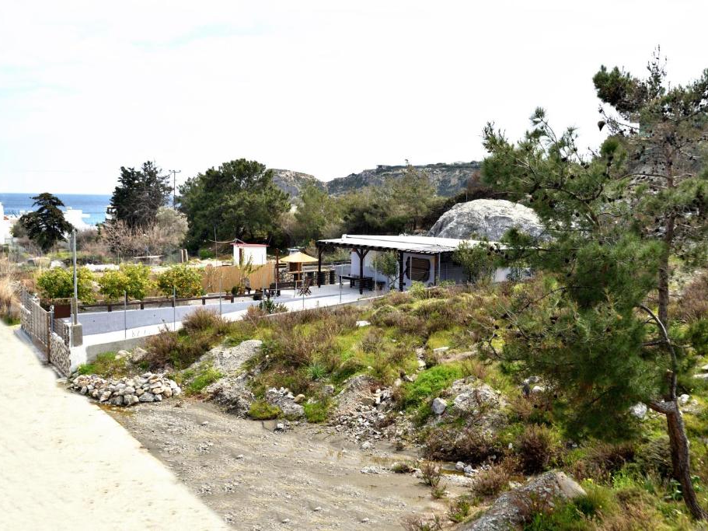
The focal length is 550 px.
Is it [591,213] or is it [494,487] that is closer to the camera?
[591,213]

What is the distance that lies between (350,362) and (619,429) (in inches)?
345

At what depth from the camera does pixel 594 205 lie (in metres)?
6.70

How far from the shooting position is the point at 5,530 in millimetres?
7833

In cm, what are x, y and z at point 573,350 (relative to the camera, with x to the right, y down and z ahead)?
(231, 89, 580)

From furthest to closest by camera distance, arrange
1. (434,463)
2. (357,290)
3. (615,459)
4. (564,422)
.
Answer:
(357,290), (434,463), (615,459), (564,422)

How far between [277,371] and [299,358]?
2.20 ft

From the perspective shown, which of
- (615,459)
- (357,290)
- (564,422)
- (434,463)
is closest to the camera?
(564,422)

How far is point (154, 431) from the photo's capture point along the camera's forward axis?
40.3ft

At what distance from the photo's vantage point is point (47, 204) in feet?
131

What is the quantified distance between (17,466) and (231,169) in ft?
136

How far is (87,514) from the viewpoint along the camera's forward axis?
333 inches

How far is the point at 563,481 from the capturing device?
7350mm

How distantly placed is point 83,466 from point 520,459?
26.1 ft

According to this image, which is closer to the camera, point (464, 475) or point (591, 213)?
point (591, 213)

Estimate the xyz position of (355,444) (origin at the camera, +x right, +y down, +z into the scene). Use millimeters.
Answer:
(32, 3782, 11640)

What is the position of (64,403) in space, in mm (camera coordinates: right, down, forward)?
(-7249, 3440, 13783)

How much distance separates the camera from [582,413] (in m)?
6.26

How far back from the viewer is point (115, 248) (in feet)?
144

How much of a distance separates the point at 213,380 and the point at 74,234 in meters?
6.18

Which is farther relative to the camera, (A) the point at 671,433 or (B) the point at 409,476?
(B) the point at 409,476

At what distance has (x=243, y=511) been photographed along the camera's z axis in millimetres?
8560

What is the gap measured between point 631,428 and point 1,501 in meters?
9.27
